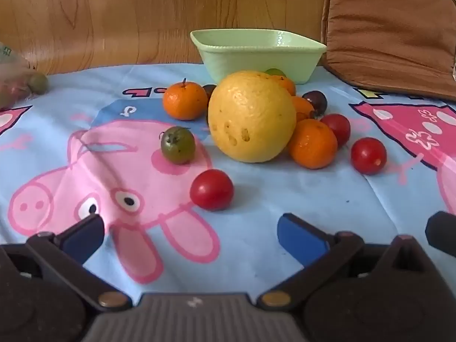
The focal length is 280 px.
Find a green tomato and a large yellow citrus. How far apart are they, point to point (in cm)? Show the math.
Green tomato: pixel (178, 144), depth ≈ 19.6 cm
Large yellow citrus: pixel (252, 117), depth ≈ 17.3 cm
Difference across the image ≈ 5.1 cm
Depth difference = 19.6 − 17.3 = 2.3 cm
Straight-line distance = √(difference across the image² + depth difference²) = √(5.1² + 2.3²) = 5.6 cm
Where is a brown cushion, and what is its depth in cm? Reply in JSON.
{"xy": [390, 26], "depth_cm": 38.6}
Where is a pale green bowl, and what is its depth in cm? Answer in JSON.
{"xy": [227, 52], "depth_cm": 29.3}
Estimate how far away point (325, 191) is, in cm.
17.3
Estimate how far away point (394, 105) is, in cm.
28.1
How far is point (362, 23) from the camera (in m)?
0.396
